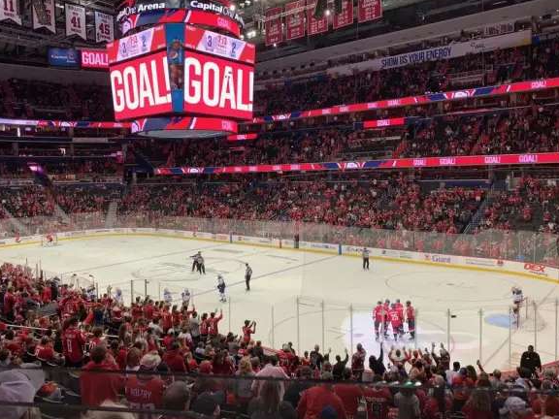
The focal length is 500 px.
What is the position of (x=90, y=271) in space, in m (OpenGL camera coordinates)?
(-9.37, -3.06, -24.80)

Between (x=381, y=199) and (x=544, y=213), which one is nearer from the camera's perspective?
(x=544, y=213)

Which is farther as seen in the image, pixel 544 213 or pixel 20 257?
pixel 20 257

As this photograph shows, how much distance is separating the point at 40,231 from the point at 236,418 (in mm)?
36171

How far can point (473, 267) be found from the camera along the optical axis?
75.7 feet

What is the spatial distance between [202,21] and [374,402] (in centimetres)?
1476

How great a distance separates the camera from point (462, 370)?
25.6 ft

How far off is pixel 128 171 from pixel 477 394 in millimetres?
53855

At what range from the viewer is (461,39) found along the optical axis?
120ft

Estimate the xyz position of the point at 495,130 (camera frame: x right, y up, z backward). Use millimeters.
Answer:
(13926, 5101, -32454)

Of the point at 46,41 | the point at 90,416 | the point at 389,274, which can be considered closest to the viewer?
the point at 90,416

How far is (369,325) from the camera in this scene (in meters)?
15.1

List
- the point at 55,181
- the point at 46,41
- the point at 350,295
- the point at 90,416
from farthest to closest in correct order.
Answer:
the point at 55,181, the point at 46,41, the point at 350,295, the point at 90,416

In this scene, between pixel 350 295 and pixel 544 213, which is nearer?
pixel 350 295

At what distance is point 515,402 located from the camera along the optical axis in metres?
3.81

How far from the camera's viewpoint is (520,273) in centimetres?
2149

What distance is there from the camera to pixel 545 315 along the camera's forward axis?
47.8 feet

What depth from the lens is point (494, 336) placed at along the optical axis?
13.7 meters

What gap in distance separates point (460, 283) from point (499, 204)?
823 centimetres

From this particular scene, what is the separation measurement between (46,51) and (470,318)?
49.3 meters

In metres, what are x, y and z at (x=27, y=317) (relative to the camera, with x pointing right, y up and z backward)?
(-5.97, -2.57, -11.84)

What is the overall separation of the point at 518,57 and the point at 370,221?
1490cm

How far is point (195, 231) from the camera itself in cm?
3680
